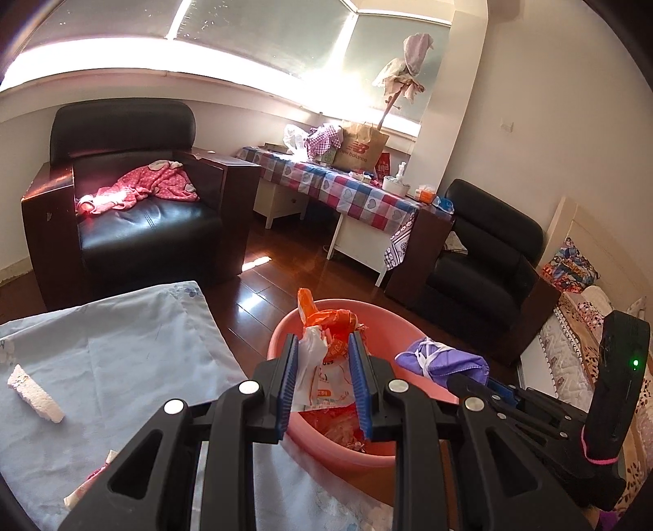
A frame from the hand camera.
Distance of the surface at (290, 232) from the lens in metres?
1.81 metres
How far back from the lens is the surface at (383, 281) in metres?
1.47 metres
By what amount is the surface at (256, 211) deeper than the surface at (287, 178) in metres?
0.30 metres
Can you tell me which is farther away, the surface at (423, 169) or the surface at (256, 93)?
The surface at (423, 169)
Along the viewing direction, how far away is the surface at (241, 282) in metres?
1.16 metres
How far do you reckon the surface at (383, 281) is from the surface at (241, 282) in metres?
0.80 metres
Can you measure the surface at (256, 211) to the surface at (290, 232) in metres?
0.32 metres
